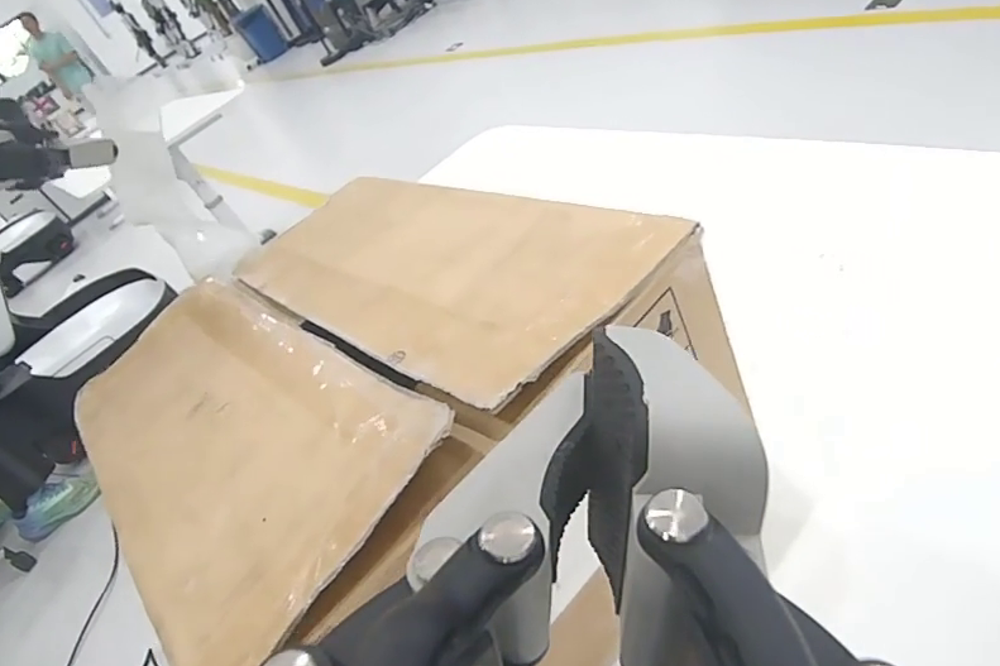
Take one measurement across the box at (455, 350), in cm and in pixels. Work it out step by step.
Real size ≈ 24.8 cm
Edges: (128, 563), (662, 217)
Apparent size = sqrt((662 - 128)^2 + (563 - 217)^2) = 636 px
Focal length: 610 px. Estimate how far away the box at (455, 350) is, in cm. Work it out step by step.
Depth = focal length * real size / apparent size = 610 * 24.8 / 636 = 23.8 cm
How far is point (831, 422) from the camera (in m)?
0.35
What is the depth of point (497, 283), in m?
0.26
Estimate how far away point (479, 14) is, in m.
4.22
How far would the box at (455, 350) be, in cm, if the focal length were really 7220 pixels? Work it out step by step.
Depth = focal length * real size / apparent size = 7220 * 24.8 / 636 = 281.5 cm
